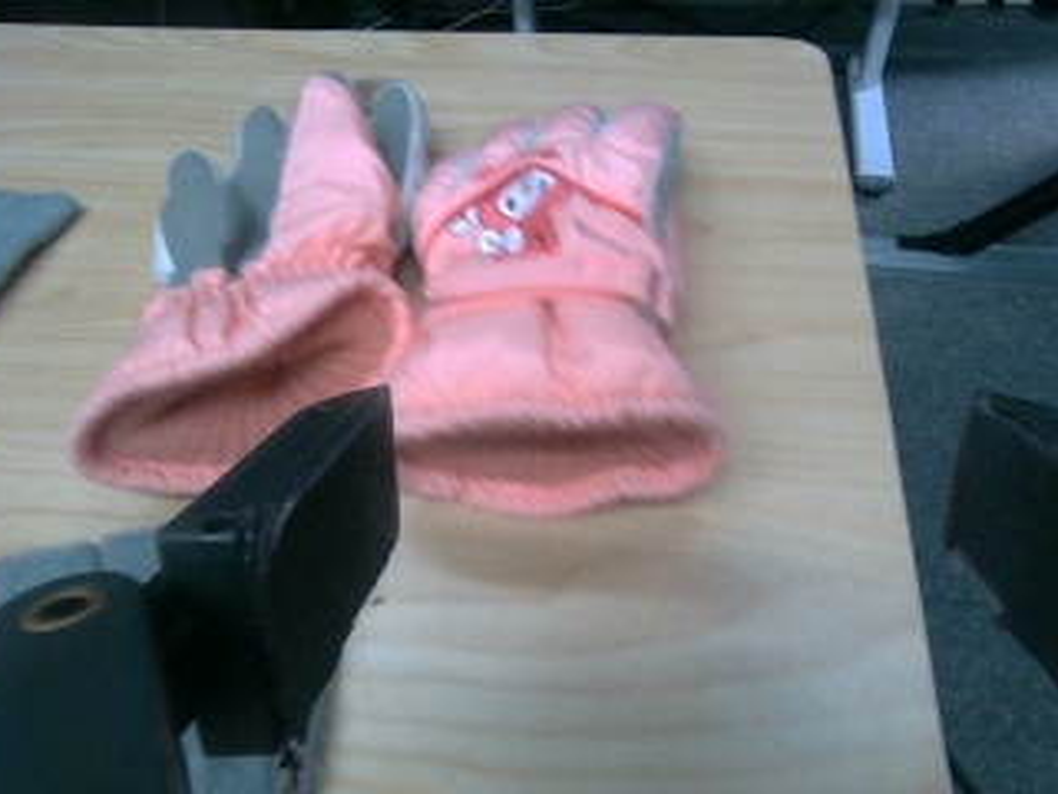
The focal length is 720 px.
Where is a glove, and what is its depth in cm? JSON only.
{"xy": [557, 421], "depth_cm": 17.7}
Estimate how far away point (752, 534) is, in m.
0.209
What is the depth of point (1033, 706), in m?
0.746
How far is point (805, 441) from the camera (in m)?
0.229
